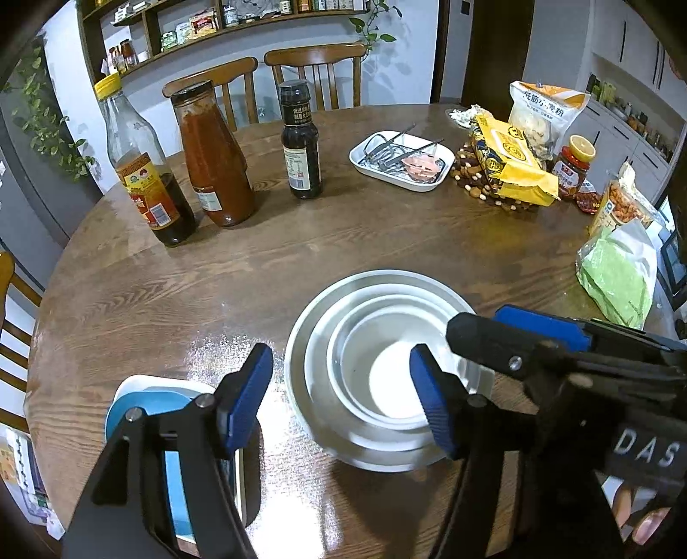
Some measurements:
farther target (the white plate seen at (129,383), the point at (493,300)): the point at (493,300)
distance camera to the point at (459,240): 30.0 centimeters
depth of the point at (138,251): 31.0 centimeters
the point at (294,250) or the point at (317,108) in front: the point at (294,250)
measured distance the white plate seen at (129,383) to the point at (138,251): 22.5 centimeters
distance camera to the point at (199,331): 23.9 centimeters
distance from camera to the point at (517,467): 15.3 centimeters
